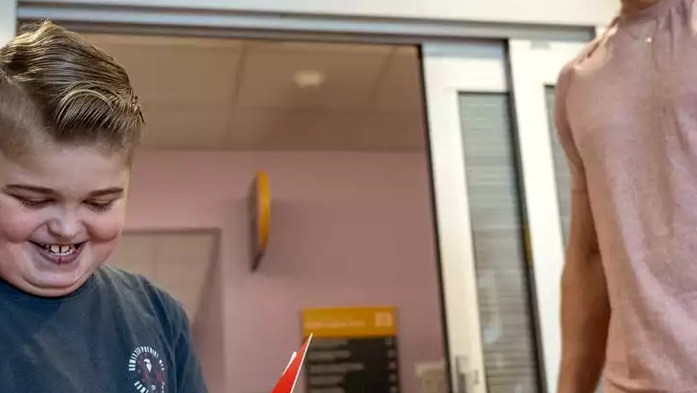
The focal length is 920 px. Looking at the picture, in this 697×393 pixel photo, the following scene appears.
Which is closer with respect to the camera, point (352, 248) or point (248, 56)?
point (248, 56)

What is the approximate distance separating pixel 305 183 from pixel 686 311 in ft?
9.60

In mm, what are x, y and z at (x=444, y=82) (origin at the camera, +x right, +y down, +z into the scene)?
(220, -259, 2102)

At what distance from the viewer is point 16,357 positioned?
0.86 m

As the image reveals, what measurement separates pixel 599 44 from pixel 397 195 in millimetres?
2685

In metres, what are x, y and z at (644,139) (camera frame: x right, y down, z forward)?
(0.42, -0.08, 1.30)

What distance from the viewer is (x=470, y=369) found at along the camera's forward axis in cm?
195

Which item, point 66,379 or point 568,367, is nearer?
point 66,379

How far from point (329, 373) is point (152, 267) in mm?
1275

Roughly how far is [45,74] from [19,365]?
281mm

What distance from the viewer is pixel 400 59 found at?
324cm

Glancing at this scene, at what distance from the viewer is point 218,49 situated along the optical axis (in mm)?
3041

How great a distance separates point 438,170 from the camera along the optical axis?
2044mm

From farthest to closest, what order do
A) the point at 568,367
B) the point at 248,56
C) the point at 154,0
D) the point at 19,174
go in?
the point at 248,56
the point at 154,0
the point at 568,367
the point at 19,174

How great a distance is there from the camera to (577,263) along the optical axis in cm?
147

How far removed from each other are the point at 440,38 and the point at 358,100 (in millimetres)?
1478

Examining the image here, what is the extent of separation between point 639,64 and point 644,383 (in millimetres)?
455

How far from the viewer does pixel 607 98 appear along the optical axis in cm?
136

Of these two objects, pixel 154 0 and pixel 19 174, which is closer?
pixel 19 174

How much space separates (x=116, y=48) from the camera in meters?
3.01

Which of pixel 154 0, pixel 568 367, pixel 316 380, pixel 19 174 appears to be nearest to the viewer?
pixel 19 174

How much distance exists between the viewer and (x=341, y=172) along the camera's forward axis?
4.08 m

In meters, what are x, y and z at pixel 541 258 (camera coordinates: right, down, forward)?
(0.43, 0.14, 2.00)
